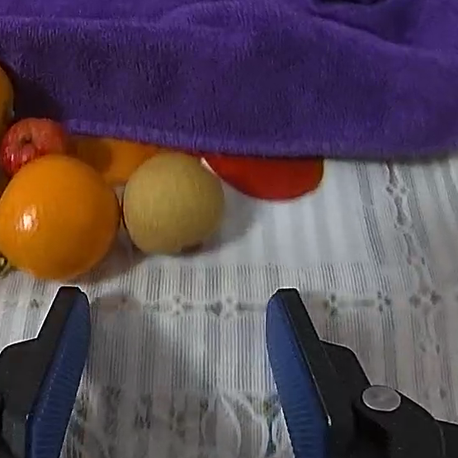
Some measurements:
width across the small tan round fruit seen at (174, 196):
2.6 centimetres
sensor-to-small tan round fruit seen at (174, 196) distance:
12.7 centimetres
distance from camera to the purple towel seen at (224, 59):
13.7 centimetres
